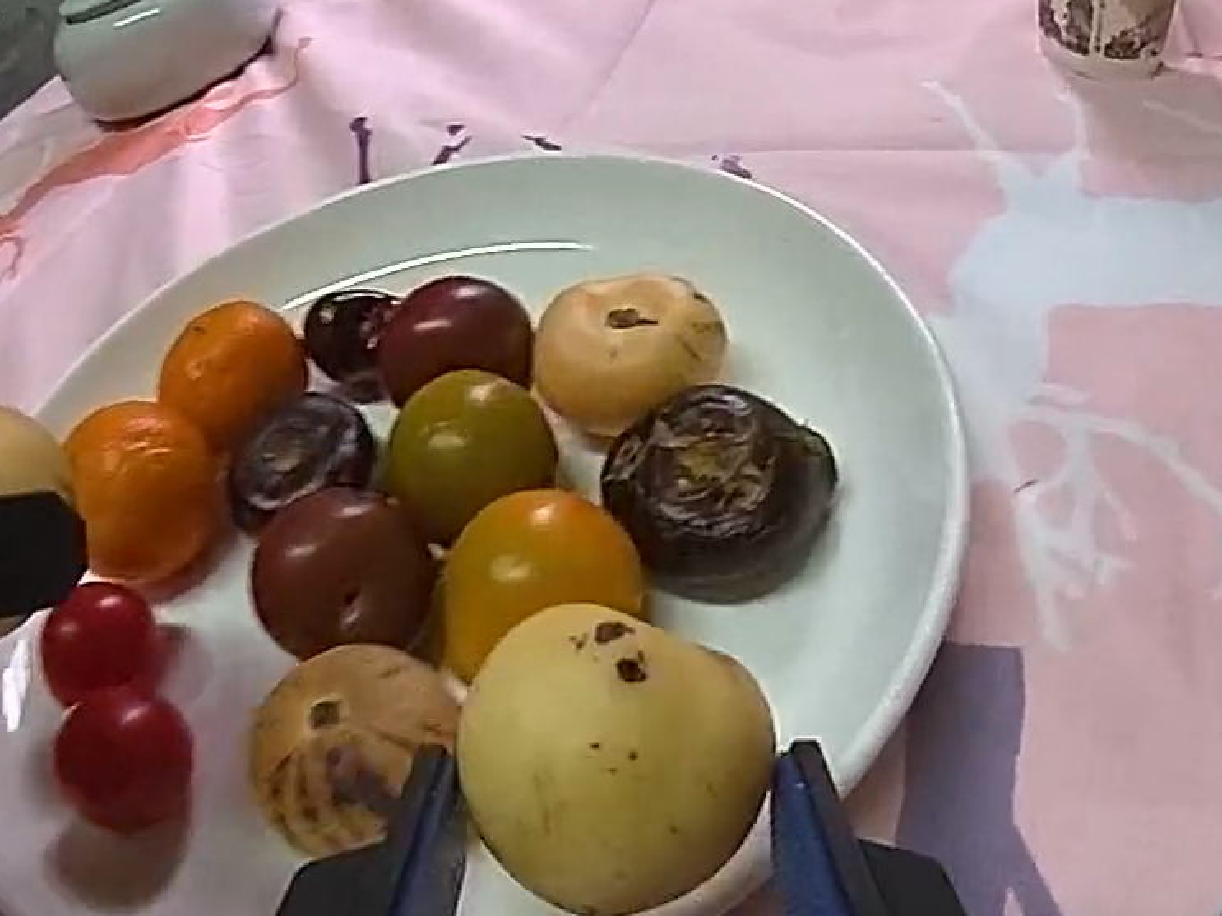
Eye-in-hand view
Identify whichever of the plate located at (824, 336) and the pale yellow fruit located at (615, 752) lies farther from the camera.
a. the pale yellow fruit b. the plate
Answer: b.
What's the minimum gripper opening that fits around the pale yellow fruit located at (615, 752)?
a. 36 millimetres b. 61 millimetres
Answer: a.
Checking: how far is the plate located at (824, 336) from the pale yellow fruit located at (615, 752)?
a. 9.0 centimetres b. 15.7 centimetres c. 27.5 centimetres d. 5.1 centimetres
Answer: b.
